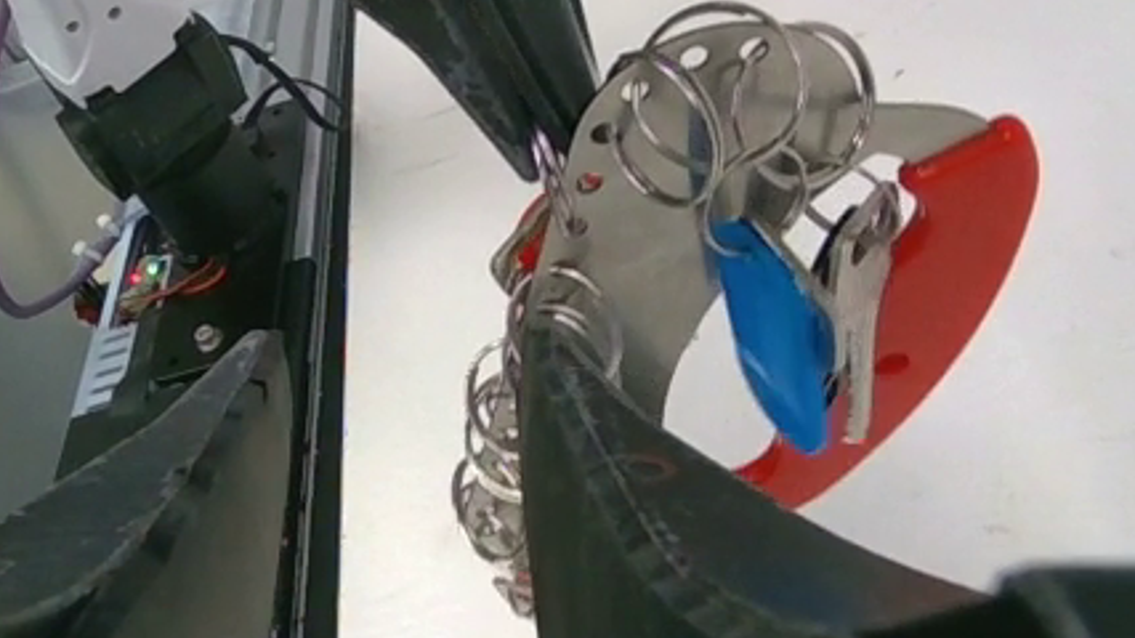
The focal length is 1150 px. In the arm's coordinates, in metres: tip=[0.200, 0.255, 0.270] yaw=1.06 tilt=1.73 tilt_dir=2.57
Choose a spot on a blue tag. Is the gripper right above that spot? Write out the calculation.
Blue tag: pixel (782, 336)
Going straight down, the gripper lands at: (403, 352)
Error right in the image ≈ 0.047 m
Error up in the image ≈ 0.019 m
Image right, in the arm's axes = (cos(yaw), sin(yaw)) = (cos(1.06), sin(1.06)) = (0.489, 0.872)
Image up, in the arm's axes = (-sin(yaw), cos(yaw)) = (-0.872, 0.489)
Move = error right · image right + error up · image up = 0.047 · (0.489, 0.872) + 0.019 · (-0.872, 0.489) = (0.006, 0.050) m
Goal = tip + move = (0.200, 0.255) + (0.006, 0.050) = (0.206, 0.305) m
Length of the move = √(0.006² + 0.050²) = 0.050 m
Lined up (within 0.02 m)? 0.050 ≥ 0.02, so no
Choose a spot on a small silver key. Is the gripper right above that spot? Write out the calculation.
Small silver key: pixel (854, 277)
Going straight down, the gripper lands at: (403, 352)
Error right in the image ≈ 0.060 m
Error up in the image ≈ 0.029 m
Image right, in the arm's axes = (cos(yaw), sin(yaw)) = (cos(1.06), sin(1.06)) = (0.489, 0.872)
Image up, in the arm's axes = (-sin(yaw), cos(yaw)) = (-0.872, 0.489)
Move = error right · image right + error up · image up = 0.060 · (0.489, 0.872) + 0.029 · (-0.872, 0.489) = (0.004, 0.067) m
Goal = tip + move = (0.200, 0.255) + (0.004, 0.067) = (0.204, 0.322) m
Length of the move = √(0.004² + 0.067²) = 0.067 m
Lined up (within 0.02 m)? 0.067 ≥ 0.02, so no
